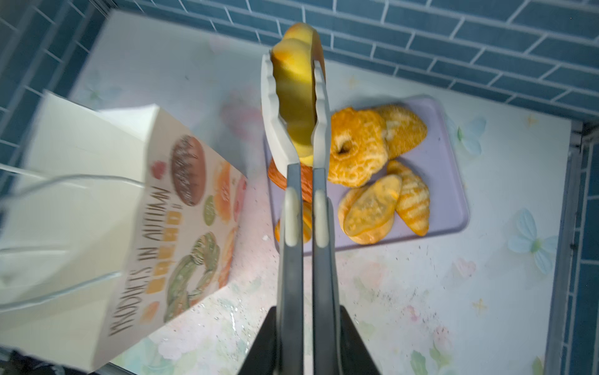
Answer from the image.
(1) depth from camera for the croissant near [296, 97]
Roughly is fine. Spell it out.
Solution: thirteen centimetres
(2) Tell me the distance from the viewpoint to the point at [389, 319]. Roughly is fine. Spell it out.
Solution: forty centimetres
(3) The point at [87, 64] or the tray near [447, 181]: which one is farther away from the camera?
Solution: the point at [87, 64]
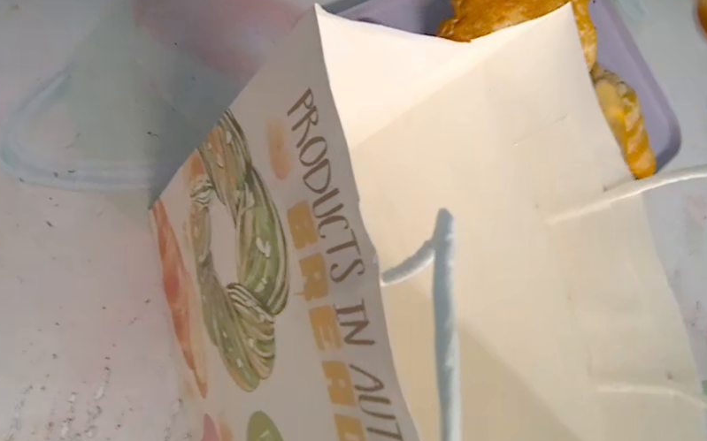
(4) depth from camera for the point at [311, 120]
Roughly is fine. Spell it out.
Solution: seventeen centimetres
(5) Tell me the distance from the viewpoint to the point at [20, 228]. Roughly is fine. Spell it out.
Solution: thirty-seven centimetres
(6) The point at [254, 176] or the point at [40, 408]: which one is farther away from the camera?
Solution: the point at [40, 408]
